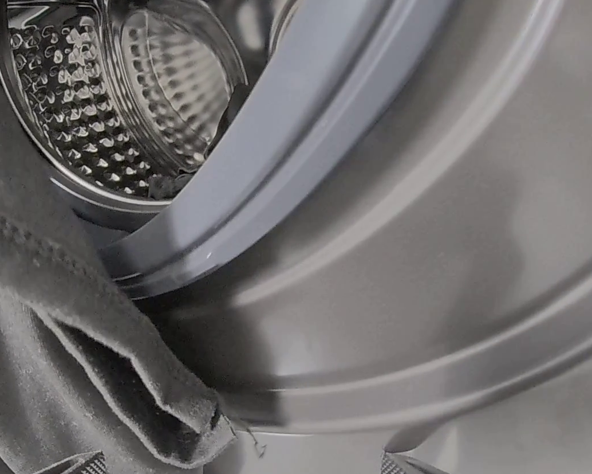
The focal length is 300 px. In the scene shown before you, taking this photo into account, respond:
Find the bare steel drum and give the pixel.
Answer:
(145, 39)

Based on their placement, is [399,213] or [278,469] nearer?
[399,213]

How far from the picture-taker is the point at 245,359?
0.104 m

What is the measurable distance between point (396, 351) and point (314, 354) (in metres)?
0.026

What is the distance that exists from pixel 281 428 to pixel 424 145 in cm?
11.3

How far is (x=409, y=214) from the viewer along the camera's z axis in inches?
2.55

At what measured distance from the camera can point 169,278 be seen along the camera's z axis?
0.295 ft

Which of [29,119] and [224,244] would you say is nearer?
[224,244]

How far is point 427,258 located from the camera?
0.219ft

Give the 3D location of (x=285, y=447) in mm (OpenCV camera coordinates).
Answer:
(-2, 97, 117)

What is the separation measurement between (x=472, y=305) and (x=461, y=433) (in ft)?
0.164

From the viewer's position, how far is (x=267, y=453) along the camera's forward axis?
12.6cm

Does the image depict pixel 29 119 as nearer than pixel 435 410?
No

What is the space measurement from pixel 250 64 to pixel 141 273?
0.314 metres

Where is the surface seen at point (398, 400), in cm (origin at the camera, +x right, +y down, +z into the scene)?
(3.4, 4.9, 8.3)

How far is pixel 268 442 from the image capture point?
4.73 inches

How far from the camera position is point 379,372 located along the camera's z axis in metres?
0.084

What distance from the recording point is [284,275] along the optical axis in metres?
0.083
